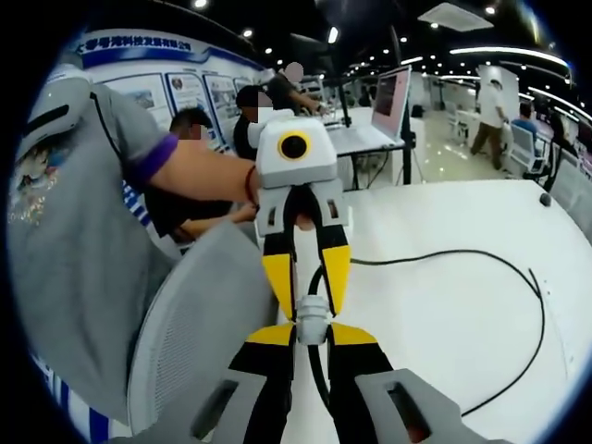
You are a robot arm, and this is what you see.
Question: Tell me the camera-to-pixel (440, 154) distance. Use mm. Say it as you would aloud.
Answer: two thousand seven hundred thirty-nine millimetres

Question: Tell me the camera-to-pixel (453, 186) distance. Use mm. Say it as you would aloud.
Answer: five hundred fifteen millimetres

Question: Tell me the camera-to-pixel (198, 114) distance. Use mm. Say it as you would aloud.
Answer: six hundred fifty millimetres

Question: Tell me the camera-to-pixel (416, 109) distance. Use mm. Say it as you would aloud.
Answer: four thousand forty-two millimetres

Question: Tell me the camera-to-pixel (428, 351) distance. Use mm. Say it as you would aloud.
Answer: two hundred seven millimetres

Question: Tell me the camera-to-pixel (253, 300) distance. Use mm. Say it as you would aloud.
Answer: three hundred twenty-three millimetres

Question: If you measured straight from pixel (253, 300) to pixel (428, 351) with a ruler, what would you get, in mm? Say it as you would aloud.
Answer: three hundred two millimetres

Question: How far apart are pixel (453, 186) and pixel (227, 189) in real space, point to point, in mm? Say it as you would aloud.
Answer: six hundred seventy-four millimetres

